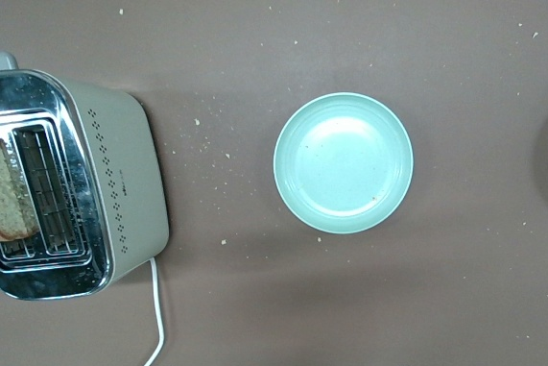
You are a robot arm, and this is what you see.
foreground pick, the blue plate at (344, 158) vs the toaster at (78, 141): the toaster
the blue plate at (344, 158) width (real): 20 cm
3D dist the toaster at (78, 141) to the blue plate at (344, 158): 33 cm
